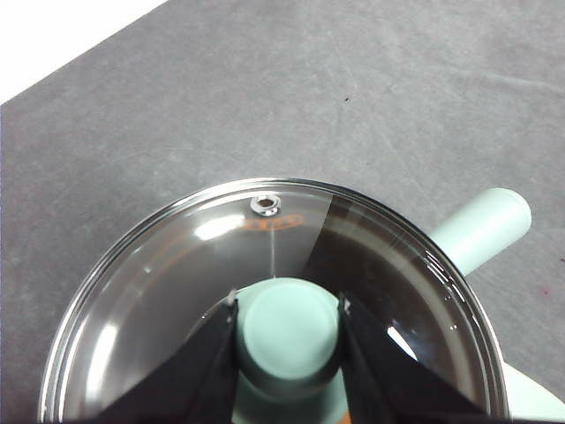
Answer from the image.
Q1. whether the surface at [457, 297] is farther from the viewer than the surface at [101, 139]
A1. No

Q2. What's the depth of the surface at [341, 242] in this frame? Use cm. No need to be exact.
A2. About 18cm

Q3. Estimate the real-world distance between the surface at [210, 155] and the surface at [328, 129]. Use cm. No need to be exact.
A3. About 12cm

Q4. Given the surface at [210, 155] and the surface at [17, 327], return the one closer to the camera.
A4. The surface at [17, 327]

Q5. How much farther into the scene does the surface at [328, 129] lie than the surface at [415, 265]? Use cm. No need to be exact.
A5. About 24cm

